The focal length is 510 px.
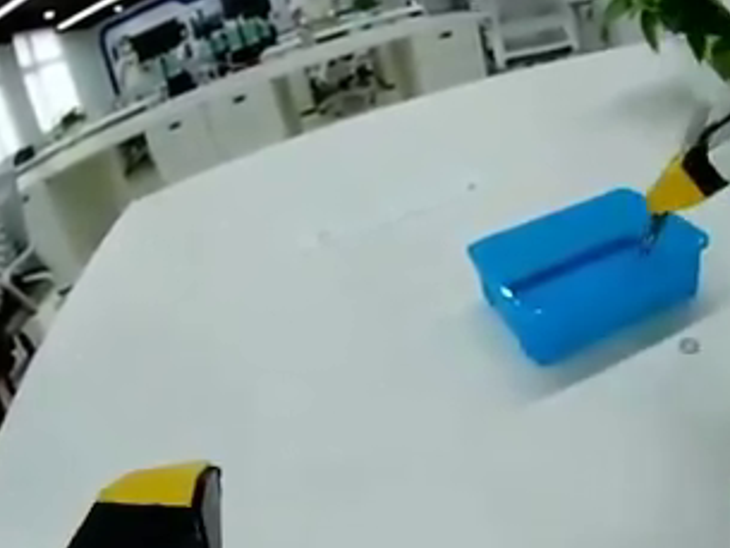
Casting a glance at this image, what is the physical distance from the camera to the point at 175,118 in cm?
254.8

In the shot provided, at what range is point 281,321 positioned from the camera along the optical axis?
512 millimetres

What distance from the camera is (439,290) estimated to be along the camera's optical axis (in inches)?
18.53

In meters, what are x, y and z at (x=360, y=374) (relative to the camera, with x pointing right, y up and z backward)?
(-0.006, -0.082, -0.410)

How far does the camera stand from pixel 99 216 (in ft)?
10.35

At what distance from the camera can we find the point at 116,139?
2.72 metres

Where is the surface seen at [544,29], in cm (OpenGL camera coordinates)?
(100.7, 144.0, -258.5)

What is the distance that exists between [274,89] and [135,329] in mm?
2288

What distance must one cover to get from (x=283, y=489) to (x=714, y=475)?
279mm

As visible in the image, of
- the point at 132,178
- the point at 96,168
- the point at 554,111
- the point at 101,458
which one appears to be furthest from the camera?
the point at 132,178

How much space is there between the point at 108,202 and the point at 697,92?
3594mm

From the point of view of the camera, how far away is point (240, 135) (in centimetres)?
262.4

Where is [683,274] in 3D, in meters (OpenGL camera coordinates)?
(0.240, -0.004, -0.331)

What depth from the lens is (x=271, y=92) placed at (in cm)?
254.4

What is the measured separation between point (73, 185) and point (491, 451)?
3357 millimetres

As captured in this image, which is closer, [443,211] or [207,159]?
[443,211]

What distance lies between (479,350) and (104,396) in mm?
404

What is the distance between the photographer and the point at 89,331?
63.8 centimetres

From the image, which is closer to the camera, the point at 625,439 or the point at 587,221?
the point at 625,439

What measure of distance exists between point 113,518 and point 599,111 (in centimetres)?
85.5

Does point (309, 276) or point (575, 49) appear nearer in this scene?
point (309, 276)

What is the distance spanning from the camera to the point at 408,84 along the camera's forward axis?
2.98 meters

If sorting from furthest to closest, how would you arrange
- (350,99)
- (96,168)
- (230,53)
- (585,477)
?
1. (230,53)
2. (350,99)
3. (96,168)
4. (585,477)
